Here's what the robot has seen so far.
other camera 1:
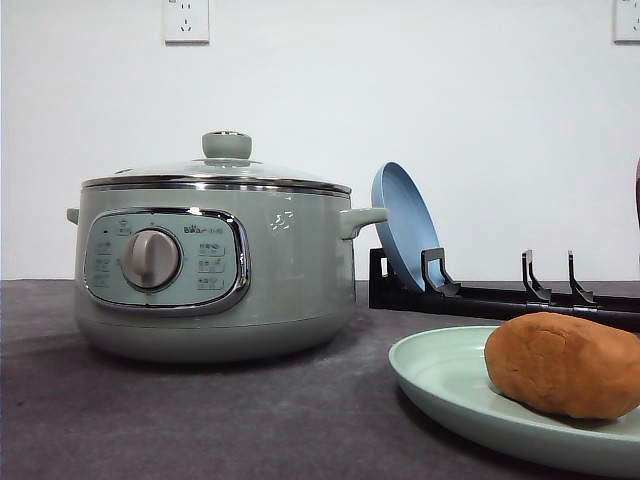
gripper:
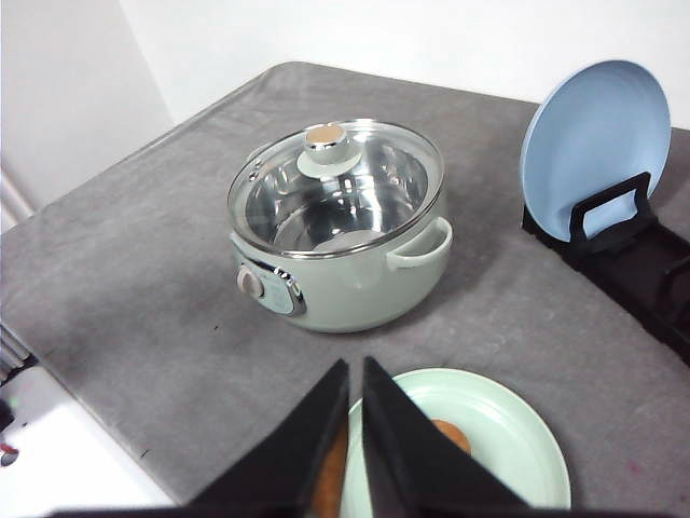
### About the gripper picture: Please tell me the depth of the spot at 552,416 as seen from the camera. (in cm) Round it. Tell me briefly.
Depth: 45 cm.

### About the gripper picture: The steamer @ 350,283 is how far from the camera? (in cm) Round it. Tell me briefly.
Close to 47 cm.

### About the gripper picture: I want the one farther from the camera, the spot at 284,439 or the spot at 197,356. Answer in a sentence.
I think the spot at 197,356.

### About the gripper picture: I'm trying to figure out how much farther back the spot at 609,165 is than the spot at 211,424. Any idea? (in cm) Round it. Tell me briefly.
Just about 8 cm.

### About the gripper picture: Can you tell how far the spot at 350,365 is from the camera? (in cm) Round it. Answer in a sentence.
I'd estimate 53 cm.

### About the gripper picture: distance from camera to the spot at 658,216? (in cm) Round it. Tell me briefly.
Somewhere near 61 cm.

